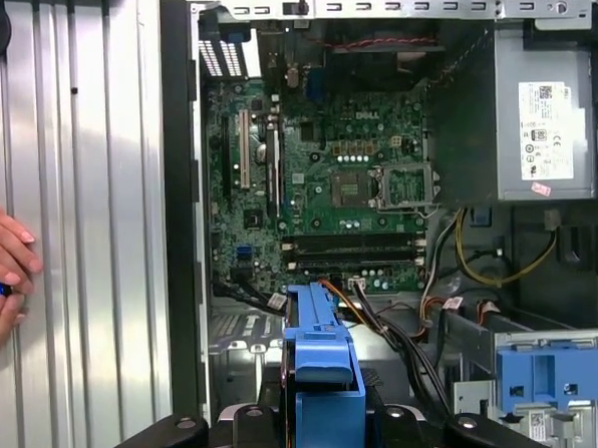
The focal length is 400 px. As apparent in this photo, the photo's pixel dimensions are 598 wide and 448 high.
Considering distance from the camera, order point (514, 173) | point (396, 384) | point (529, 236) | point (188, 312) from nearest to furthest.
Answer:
point (188, 312)
point (514, 173)
point (529, 236)
point (396, 384)

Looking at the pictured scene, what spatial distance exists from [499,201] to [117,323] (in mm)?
424

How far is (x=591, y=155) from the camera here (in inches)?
12.63

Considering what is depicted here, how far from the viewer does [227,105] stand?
45.2 centimetres

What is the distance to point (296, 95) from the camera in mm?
456

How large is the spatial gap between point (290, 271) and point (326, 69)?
0.703 feet

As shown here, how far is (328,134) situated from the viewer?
18.00 inches

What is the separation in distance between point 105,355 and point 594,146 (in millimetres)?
533

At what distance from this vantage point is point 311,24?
308 millimetres

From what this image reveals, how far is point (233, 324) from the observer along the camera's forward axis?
392 millimetres

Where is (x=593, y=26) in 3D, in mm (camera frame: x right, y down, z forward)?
(229, -153, 314)

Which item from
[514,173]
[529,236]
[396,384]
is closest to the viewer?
[514,173]

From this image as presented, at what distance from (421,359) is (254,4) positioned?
13.52 inches

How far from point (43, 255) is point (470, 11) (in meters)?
0.50

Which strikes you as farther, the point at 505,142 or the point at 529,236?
the point at 529,236

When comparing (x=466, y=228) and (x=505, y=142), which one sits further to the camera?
(x=466, y=228)

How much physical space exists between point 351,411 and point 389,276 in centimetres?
34.4

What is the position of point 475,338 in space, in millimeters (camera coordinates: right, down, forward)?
(155, 101, 347)

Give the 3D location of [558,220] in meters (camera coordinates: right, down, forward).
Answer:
(0.246, -0.003, 0.377)

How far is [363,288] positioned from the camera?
434 millimetres

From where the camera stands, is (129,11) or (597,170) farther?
(129,11)

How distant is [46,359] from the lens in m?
0.46

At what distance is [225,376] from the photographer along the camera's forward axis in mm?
460
